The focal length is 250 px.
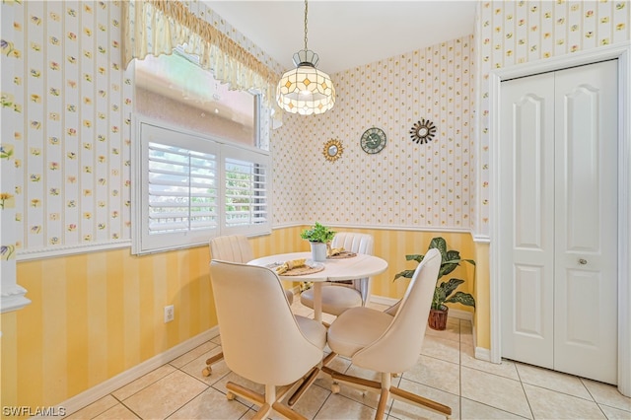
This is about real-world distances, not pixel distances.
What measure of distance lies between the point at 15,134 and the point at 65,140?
0.61 feet

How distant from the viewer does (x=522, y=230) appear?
6.20 feet

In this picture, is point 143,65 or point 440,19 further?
point 440,19

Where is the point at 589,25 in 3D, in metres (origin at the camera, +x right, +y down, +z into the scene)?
(1.81, -1.22, 1.67)

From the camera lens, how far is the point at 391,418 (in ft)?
4.58

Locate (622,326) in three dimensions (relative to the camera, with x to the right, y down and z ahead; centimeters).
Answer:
(195, 74, 160)

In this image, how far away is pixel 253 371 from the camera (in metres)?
1.18

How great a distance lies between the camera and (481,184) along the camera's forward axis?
78.7 inches

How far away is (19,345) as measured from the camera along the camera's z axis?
1.27 meters

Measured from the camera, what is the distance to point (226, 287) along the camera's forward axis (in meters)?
1.14

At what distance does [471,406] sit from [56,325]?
241 cm

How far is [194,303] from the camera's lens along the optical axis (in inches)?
85.0

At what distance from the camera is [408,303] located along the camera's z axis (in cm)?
117

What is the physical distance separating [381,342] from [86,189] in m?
1.88

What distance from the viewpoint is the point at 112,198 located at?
5.38 ft

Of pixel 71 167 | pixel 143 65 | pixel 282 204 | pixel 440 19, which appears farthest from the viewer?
pixel 282 204

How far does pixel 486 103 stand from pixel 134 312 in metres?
3.02

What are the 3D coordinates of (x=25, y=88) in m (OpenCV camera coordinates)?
(-1.50, -0.63, 1.30)

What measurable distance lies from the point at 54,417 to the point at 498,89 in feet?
11.6

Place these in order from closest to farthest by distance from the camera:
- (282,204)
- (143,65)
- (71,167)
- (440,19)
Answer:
(71,167)
(143,65)
(440,19)
(282,204)

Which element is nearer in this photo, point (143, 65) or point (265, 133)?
point (143, 65)

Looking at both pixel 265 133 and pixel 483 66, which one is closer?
pixel 483 66

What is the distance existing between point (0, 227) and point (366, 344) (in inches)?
59.4
